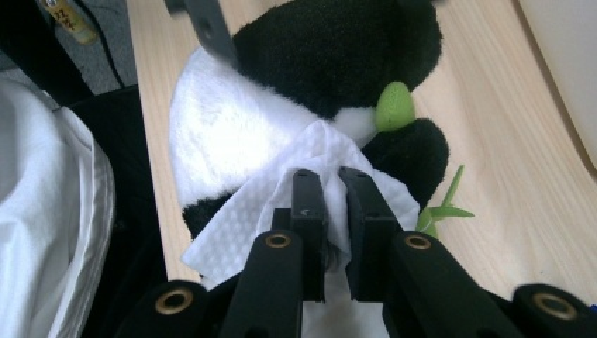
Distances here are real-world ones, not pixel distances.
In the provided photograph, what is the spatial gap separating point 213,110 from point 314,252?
8.7 centimetres

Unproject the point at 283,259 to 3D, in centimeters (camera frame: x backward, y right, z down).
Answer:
(-6.5, -0.3, 1.9)

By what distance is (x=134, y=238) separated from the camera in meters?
0.325

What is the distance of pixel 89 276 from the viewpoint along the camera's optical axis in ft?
0.902

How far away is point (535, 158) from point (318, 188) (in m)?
0.235

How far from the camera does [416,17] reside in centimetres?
12.0

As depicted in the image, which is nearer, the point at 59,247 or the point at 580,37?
the point at 580,37

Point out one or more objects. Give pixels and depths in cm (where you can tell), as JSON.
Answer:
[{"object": "white wipe", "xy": [269, 217]}, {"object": "panda", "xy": [233, 119], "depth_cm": 13.6}]

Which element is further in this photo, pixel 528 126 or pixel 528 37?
pixel 528 37

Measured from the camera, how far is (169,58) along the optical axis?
0.274m

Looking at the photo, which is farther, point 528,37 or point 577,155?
point 528,37

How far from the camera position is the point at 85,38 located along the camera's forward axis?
1055mm

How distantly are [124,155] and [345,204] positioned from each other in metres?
0.333

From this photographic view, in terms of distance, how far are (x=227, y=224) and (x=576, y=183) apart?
0.268 m

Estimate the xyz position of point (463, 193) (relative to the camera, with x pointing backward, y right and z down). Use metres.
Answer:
(-0.232, 0.127, 0.018)

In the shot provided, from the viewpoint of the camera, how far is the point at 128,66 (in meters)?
1.054

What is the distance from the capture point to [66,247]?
0.263m

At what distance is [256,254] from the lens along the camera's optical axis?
6.7cm
